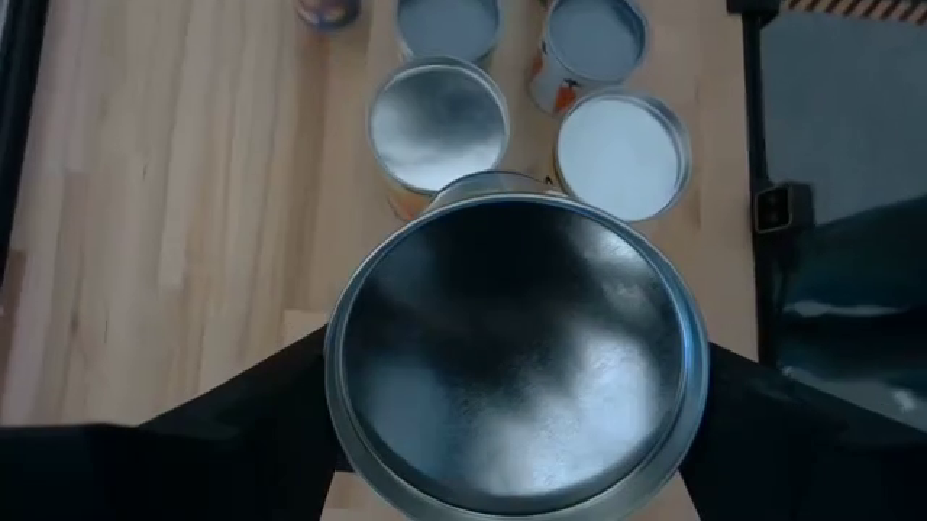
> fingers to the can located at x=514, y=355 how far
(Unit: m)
0.023m
